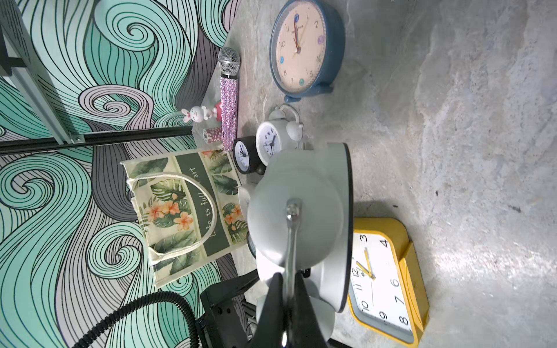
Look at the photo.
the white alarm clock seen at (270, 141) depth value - 0.390 m
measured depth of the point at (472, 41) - 0.185 m
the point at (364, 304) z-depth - 0.318 m
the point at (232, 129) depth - 0.543 m
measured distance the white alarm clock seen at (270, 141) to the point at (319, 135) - 0.101 m
